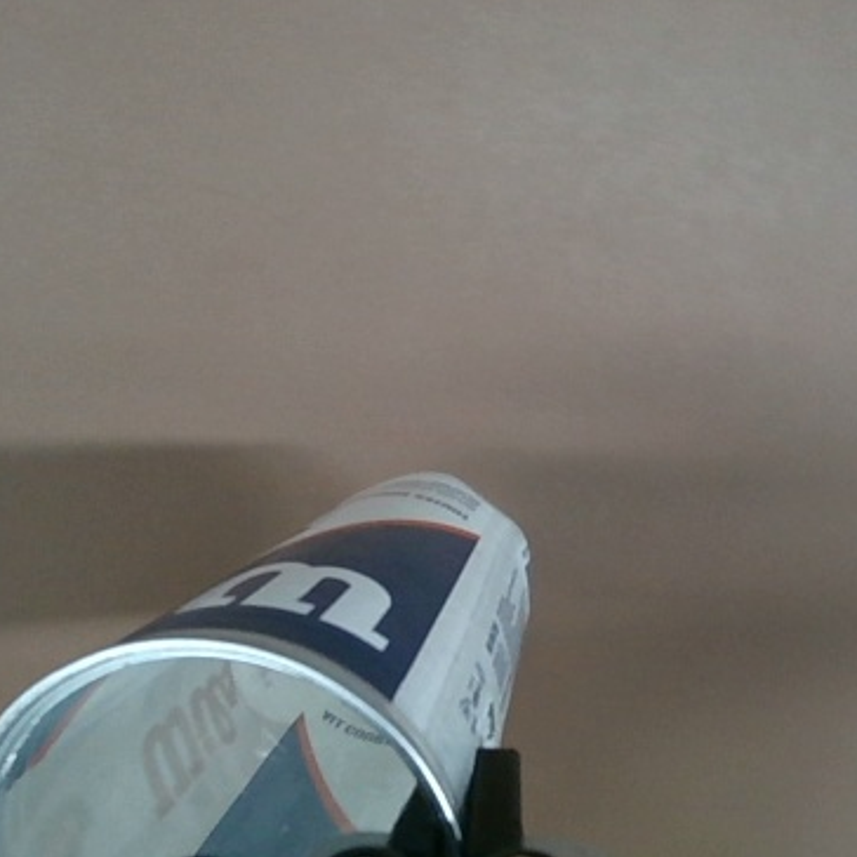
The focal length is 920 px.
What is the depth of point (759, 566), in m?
0.52
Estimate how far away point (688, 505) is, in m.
0.49
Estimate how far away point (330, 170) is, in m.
0.39
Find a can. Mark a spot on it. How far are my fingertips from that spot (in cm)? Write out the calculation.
Where the fingertips would meet: at (470, 837), depth ≈ 16.4 cm
Can: at (250, 752), depth ≈ 20.1 cm
Forward = object depth − fingertip depth = 20.1 − 16.4 = 3.7 cm
Right of the fingertips ≈ -5.1 cm
Down from the fingertips ≈ -0.5 cm
Total distance = √(forward² + right² + down²) = √(3.7² + (-5.1)² + (-0.5)²) = 6.3 cm
